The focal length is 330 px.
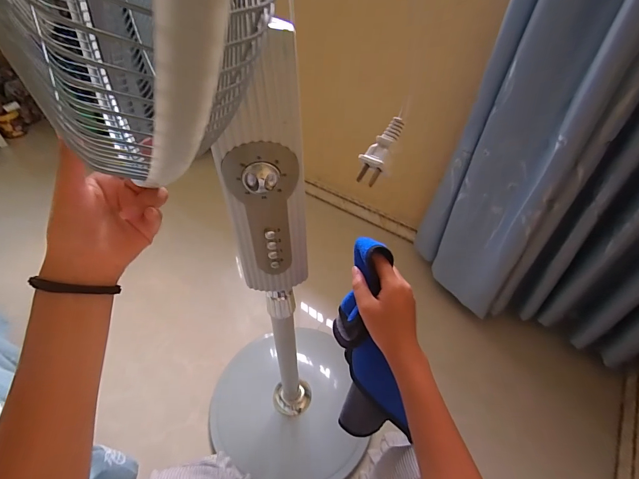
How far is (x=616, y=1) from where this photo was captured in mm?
590

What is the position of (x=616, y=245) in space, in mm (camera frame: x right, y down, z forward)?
(706, 15, 791)

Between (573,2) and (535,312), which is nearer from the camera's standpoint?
(573,2)

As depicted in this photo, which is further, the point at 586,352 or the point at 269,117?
the point at 586,352

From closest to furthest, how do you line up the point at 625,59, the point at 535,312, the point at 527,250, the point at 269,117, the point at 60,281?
the point at 60,281, the point at 269,117, the point at 625,59, the point at 527,250, the point at 535,312

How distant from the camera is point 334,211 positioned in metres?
1.486

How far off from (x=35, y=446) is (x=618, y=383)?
48.29 inches

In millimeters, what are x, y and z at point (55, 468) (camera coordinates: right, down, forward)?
(-182, 158, 230)

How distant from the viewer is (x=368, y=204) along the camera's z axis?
136.4cm

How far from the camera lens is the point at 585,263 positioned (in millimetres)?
861

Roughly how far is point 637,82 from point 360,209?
910 mm

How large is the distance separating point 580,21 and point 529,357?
2.672 ft

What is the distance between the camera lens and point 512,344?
96.9cm

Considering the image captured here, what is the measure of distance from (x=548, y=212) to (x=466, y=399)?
23.89 inches

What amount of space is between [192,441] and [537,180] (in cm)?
100.6

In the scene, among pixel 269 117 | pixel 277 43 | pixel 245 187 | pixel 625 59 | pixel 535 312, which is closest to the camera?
pixel 277 43

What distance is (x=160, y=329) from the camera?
3.360 ft

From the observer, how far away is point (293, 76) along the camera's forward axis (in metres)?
0.321

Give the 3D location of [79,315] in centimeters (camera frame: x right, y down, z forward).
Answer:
(-17.9, 5.7, 24.8)

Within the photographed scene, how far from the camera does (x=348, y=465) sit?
0.757m

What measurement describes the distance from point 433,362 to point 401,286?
914 millimetres

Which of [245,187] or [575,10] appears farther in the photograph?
[575,10]

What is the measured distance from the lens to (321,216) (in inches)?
59.89
